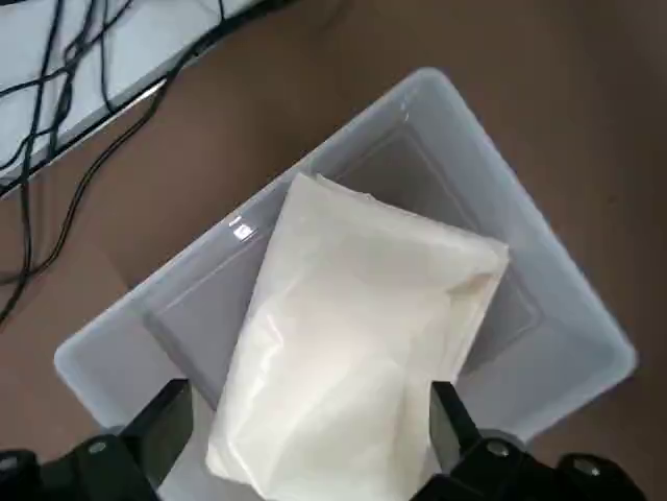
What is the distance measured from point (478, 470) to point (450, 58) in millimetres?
346

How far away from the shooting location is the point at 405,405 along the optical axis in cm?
28.9

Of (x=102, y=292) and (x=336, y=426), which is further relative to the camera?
(x=102, y=292)

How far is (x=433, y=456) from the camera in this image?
0.982ft

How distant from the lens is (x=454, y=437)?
107 millimetres

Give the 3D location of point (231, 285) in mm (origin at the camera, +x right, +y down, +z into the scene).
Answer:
(-96, 27, 376)

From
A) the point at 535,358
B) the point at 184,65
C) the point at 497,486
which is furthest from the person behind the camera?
the point at 184,65

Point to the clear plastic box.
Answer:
(563,313)

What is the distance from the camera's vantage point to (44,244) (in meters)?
0.37

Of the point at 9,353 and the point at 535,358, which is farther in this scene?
the point at 9,353

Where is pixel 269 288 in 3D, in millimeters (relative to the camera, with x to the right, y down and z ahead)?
(-46, 23, 283)

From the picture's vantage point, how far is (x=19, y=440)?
0.40 meters

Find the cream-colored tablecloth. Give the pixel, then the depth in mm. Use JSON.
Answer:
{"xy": [354, 355], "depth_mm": 286}

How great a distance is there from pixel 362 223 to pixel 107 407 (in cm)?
22.7

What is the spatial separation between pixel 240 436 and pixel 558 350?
0.26m

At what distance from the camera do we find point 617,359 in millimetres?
271

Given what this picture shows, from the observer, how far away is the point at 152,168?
36.5cm

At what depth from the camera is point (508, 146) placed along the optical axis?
355 mm

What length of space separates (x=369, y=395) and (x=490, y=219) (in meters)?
0.17
